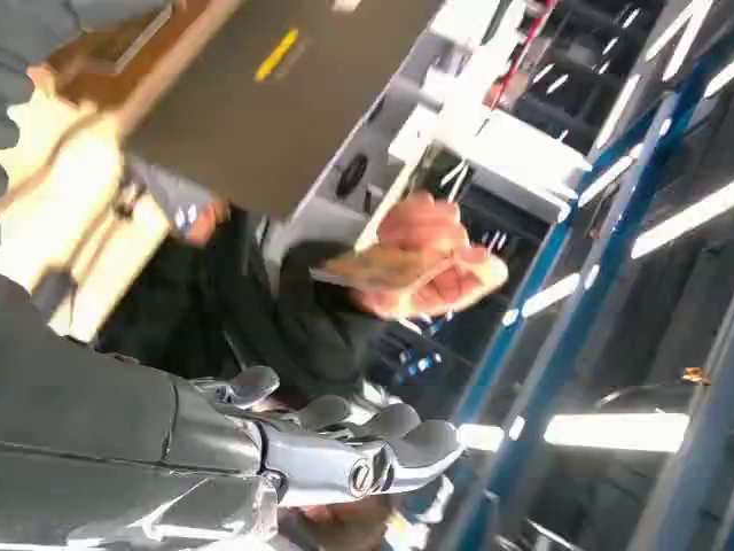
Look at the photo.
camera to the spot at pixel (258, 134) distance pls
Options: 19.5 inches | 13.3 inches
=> 19.5 inches
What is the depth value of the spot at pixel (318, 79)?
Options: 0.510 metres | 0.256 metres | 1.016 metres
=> 0.510 metres
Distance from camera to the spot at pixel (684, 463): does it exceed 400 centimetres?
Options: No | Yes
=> No
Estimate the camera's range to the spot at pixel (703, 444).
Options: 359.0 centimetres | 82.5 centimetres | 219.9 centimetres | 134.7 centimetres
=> 219.9 centimetres
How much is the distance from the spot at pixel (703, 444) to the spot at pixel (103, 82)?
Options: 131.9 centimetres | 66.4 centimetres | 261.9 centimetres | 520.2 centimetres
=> 261.9 centimetres
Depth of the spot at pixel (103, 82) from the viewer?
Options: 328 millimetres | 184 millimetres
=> 328 millimetres
